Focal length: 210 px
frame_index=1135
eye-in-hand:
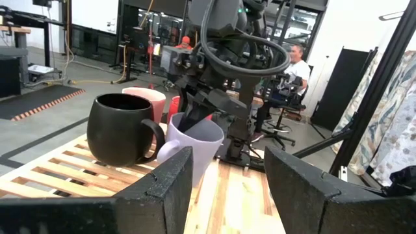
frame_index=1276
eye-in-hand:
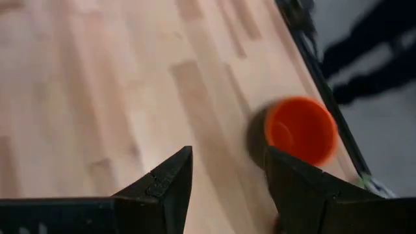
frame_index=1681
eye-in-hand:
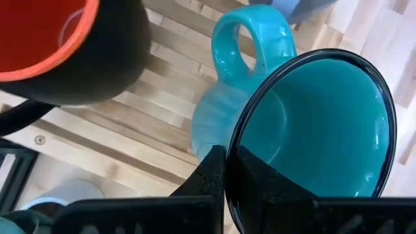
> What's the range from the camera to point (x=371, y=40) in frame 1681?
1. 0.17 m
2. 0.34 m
2
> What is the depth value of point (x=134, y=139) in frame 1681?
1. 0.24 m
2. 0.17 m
1
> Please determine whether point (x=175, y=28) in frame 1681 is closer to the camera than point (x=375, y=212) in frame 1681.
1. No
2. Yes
1
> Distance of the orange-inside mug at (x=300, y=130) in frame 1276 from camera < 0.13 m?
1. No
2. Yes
1
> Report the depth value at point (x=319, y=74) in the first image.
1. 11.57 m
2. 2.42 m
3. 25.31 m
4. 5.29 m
4
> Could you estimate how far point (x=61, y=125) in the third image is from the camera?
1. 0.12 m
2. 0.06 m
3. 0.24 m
3
